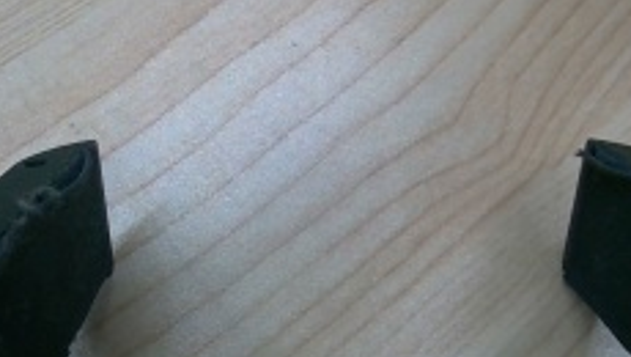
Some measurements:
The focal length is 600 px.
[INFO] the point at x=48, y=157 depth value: 85 millimetres.
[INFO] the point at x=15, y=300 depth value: 65 millimetres.
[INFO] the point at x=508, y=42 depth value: 122 millimetres.
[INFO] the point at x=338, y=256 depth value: 101 millimetres.
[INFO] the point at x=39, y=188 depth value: 75 millimetres.
